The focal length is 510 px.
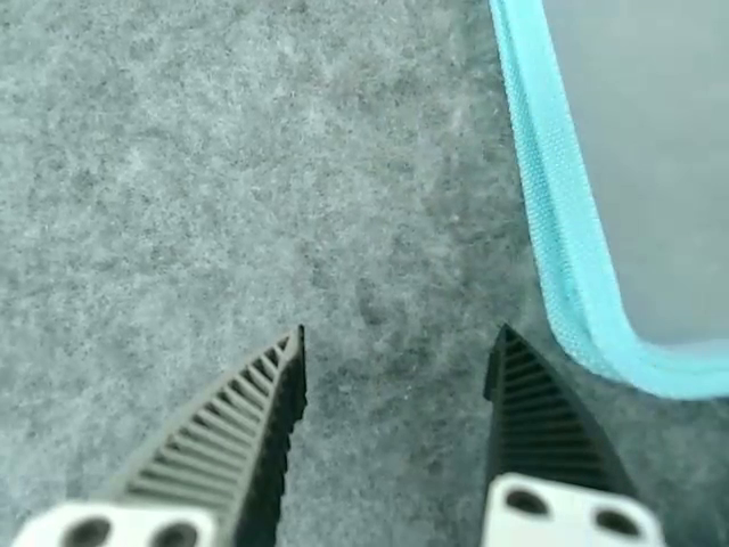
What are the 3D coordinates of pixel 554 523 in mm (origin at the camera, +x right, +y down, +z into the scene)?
(27, 35, 74)

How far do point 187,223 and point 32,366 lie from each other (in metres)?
0.060

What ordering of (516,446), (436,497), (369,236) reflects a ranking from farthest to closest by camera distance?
1. (369,236)
2. (436,497)
3. (516,446)

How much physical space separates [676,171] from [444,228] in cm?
7.1

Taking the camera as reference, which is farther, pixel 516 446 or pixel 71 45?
pixel 71 45

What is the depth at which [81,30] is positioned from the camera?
181mm

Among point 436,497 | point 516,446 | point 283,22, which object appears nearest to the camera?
point 516,446

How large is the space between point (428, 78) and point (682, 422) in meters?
0.125

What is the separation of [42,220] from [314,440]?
0.111 m

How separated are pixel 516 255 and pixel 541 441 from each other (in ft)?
0.226

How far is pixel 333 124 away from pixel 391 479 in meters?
0.109

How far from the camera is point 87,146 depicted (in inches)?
6.63

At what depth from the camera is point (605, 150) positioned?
157 millimetres

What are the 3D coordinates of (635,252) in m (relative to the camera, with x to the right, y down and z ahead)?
(0.078, -0.007, 0.149)

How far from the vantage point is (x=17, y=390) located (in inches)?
5.85

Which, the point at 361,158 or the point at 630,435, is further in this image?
the point at 361,158

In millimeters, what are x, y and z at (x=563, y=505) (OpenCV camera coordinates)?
(30, 34, 76)

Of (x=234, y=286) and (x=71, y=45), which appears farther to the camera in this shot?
(x=71, y=45)

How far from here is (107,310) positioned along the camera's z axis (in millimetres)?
155

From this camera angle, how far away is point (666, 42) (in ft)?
0.544

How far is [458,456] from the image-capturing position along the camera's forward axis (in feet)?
0.449

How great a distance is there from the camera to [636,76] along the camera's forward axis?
0.535ft

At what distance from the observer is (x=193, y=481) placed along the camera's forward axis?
83mm
